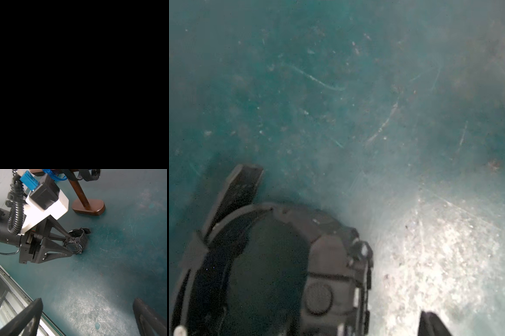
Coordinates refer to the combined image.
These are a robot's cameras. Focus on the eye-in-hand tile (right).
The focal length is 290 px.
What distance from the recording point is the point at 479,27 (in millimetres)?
143

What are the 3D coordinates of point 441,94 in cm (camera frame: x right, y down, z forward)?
(5.1, -3.4, 13.8)

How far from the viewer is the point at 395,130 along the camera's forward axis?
0.443 feet

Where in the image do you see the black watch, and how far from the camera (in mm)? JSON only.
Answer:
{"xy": [333, 296], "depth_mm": 77}

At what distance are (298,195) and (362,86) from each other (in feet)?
0.182

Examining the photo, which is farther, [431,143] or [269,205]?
[431,143]

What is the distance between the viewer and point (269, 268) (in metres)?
0.126

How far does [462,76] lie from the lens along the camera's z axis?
0.140 metres

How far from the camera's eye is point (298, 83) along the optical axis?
0.133 m

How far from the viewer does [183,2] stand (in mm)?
132

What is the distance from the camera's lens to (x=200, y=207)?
126 millimetres

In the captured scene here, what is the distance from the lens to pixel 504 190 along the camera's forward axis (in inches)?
5.38

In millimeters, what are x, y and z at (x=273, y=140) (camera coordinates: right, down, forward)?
(-27, -11, 130)

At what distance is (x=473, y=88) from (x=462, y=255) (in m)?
0.076

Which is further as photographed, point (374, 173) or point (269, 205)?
point (374, 173)

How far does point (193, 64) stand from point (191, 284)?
0.084 metres

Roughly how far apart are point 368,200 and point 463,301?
0.062 meters
